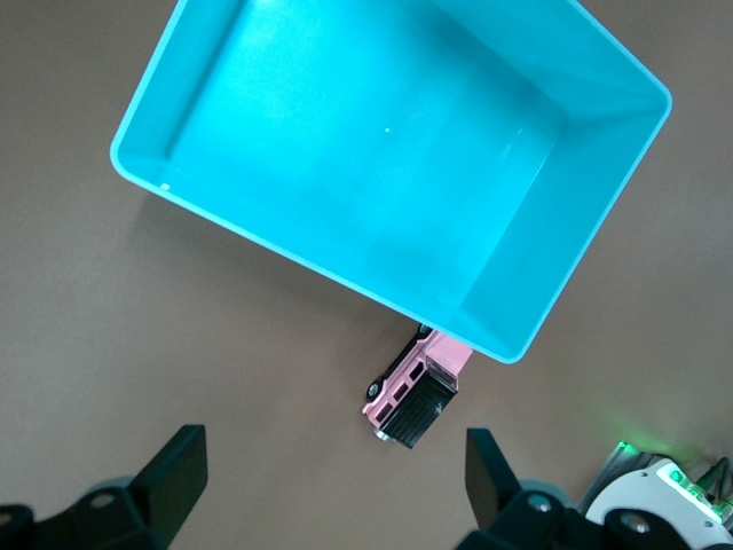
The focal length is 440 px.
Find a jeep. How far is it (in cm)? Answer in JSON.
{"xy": [418, 384], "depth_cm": 40.1}
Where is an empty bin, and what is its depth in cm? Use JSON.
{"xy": [343, 138], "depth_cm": 36.8}
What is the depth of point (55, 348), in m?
0.353
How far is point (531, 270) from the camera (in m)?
0.380
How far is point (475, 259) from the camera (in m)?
0.431
